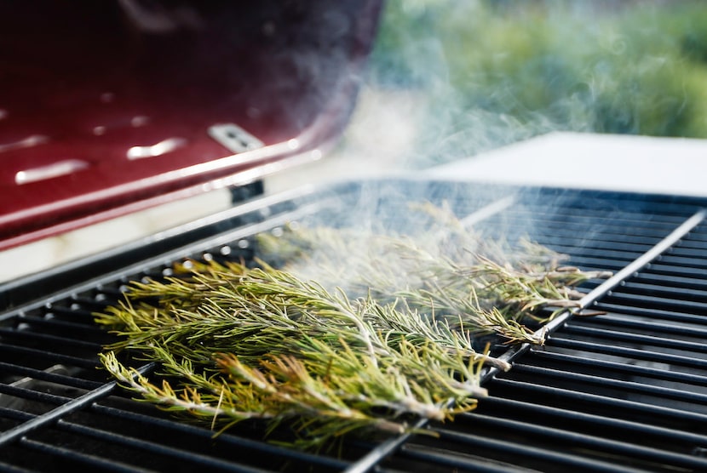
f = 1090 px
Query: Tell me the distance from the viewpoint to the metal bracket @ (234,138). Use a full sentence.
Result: The distance from the camera to the metal bracket @ (234,138) is 0.833 meters.
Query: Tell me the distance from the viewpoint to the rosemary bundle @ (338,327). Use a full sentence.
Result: The distance from the camera to the rosemary bundle @ (338,327) is 0.536 meters.
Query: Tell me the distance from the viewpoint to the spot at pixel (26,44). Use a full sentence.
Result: The distance from the camera to the spot at pixel (26,44) is 0.768 meters.
